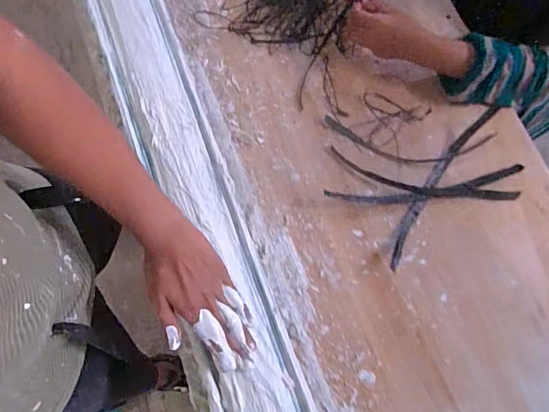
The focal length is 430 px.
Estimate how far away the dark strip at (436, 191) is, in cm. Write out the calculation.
Edges: (331, 151), (523, 168)
Actual span ≈ 28.7 cm
Span in the image = sqrt((523 - 331)^2 + (168 - 151)^2) = 193 px
Distance = focal length * actual span / span in the image = 430 * 28.7 / 193 = 63.9 cm
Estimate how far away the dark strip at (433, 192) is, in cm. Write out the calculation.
Edges: (324, 194), (519, 191)
Actual span ≈ 28.3 cm
Span in the image = sqrt((519 - 324)^2 + (194 - 191)^2) = 195 px
Distance = focal length * actual span / span in the image = 430 * 28.3 / 195 = 62.4 cm
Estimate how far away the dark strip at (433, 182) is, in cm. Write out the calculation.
Edges: (492, 106), (390, 265)
Actual span ≈ 28.0 cm
Span in the image = sqrt((492 - 390)^2 + (265 - 106)^2) = 189 px
Distance = focal length * actual span / span in the image = 430 * 28.0 / 189 = 63.7 cm
